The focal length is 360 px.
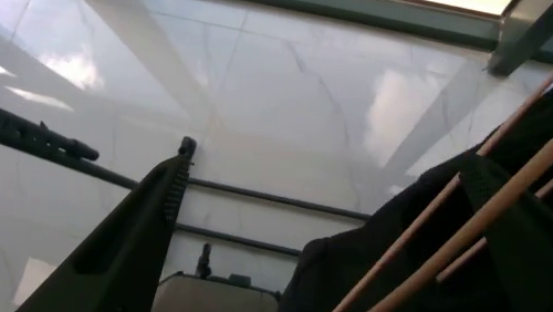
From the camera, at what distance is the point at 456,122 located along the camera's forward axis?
1056 mm

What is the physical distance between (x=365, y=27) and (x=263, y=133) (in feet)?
1.537

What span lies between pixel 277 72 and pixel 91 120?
0.617 metres

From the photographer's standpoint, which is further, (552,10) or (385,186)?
(385,186)

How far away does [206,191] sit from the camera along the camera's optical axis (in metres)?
1.132

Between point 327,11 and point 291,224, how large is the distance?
680 millimetres

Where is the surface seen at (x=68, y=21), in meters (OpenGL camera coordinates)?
(-0.715, 0.462, -1.292)

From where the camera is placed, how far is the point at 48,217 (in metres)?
1.115

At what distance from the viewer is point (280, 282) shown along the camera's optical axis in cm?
103.2

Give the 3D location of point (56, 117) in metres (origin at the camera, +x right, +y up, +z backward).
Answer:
(-0.707, 0.122, -1.200)

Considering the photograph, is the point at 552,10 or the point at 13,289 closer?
the point at 552,10

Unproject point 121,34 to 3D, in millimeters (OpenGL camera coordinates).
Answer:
(-521, 407, -1258)

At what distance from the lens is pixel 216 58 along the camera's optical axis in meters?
1.204

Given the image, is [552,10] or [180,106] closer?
[552,10]

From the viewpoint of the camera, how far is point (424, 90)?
108.8 centimetres

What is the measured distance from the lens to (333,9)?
1154 millimetres

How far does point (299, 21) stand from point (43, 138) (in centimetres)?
85.3

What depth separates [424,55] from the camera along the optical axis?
110.8 cm

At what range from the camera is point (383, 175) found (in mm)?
1053

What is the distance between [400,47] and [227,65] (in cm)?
55.4

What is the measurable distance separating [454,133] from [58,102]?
125.7cm
